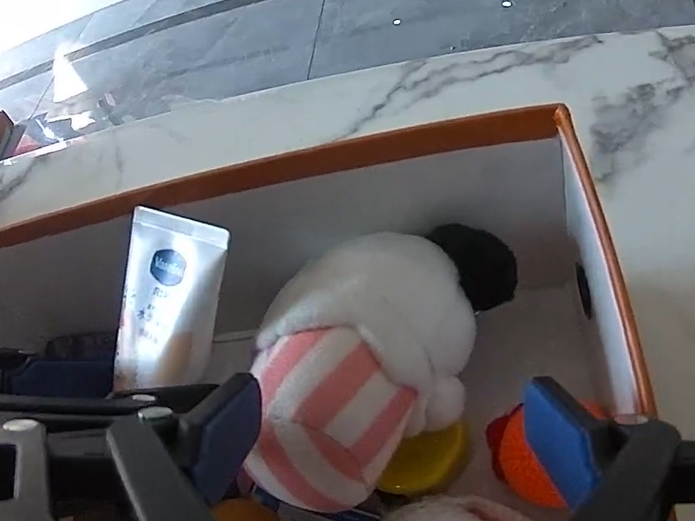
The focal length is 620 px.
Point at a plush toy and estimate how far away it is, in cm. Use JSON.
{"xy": [366, 341], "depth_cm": 19.2}
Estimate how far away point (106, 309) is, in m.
0.288
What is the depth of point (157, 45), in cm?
136.8
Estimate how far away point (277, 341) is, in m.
0.198
